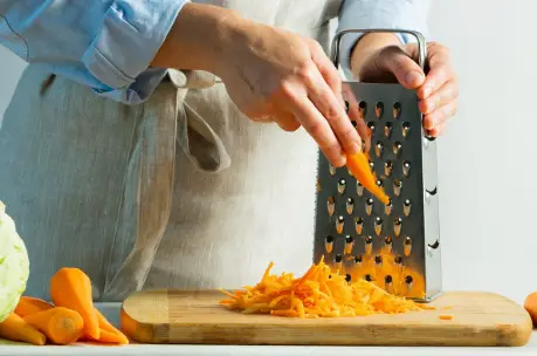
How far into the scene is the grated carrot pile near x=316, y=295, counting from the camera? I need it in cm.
That's 122.9 cm.
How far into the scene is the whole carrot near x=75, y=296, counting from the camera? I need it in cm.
That's 120.0 cm.
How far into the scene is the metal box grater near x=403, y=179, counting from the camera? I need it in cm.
That's 139.2 cm.
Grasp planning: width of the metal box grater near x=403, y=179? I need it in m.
I'd put it at 0.111 m.
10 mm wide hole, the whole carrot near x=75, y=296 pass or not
nope
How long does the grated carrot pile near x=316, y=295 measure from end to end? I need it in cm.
Around 17.2 cm, longest side.
